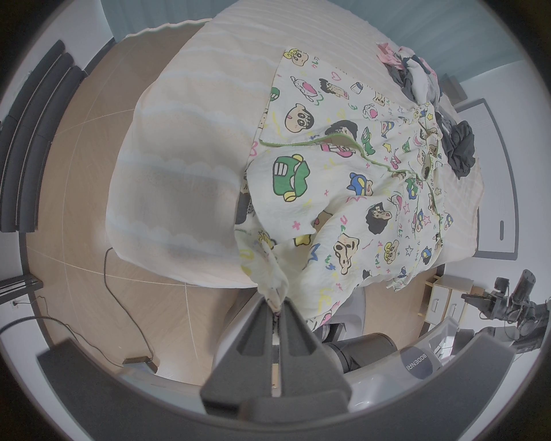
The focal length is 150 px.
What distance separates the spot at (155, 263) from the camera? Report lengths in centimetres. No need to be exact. 14
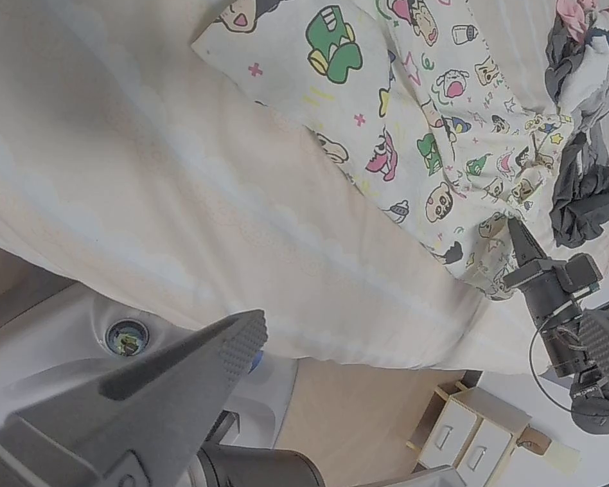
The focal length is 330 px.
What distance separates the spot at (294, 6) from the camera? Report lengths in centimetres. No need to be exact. 15
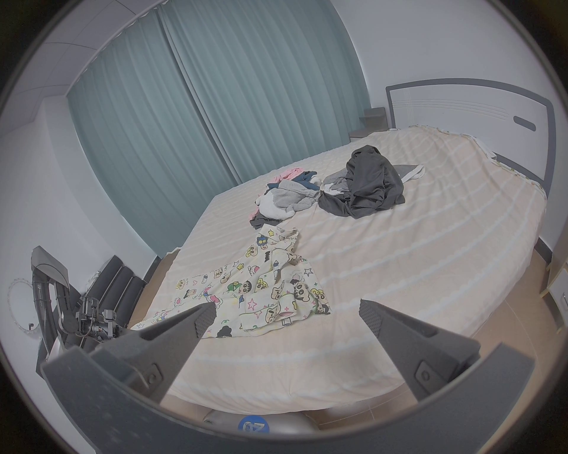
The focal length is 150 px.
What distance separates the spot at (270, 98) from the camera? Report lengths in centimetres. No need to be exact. 118
